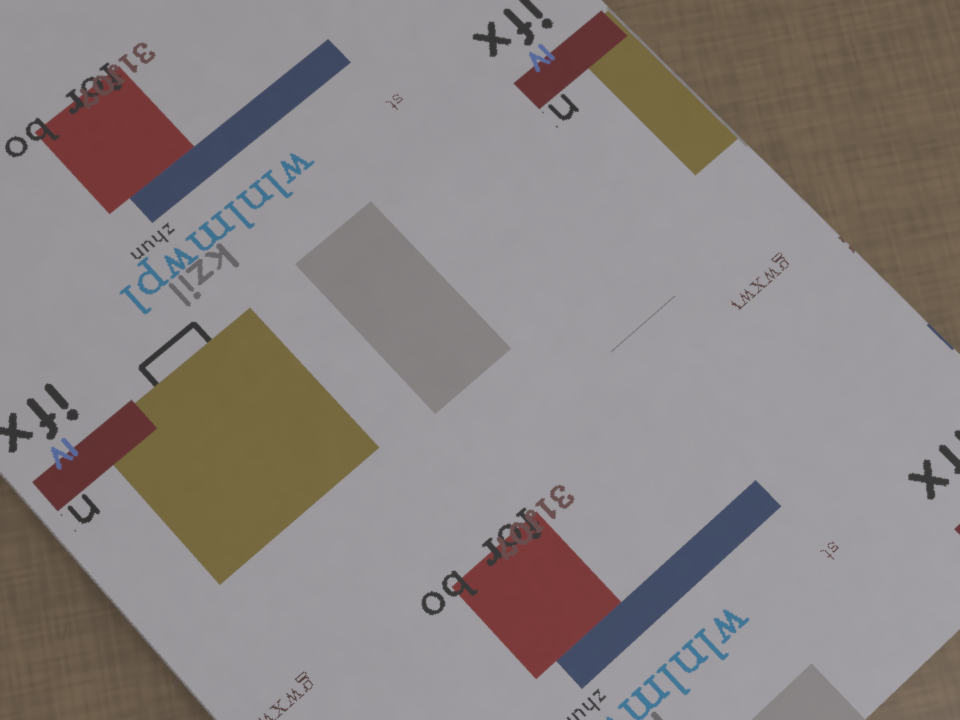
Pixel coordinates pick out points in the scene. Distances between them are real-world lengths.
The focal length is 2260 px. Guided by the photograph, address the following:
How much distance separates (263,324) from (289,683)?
7.8cm

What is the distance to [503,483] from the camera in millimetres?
477

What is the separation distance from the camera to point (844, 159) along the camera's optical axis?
1.695 ft

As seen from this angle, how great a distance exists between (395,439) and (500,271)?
0.145 ft

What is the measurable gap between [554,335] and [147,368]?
88mm

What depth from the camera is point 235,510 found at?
1.557 ft

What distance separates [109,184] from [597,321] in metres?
0.111

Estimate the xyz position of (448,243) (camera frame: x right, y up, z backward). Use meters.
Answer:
(-0.007, 0.025, -0.494)

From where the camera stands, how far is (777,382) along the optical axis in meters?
0.486

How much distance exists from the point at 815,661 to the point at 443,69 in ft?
0.506

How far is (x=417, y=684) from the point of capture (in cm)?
46.4

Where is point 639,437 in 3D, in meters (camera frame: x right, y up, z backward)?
(0.034, -0.017, -0.481)

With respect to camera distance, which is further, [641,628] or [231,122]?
[231,122]

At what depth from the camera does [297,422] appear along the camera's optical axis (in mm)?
481

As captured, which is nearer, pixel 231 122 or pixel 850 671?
pixel 850 671

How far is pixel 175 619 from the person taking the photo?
467 millimetres

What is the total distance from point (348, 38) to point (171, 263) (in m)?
0.066

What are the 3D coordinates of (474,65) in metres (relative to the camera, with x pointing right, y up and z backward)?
(-0.001, 0.066, -0.507)

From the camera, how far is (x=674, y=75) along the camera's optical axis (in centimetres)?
50.8

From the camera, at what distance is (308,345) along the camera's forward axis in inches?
19.13
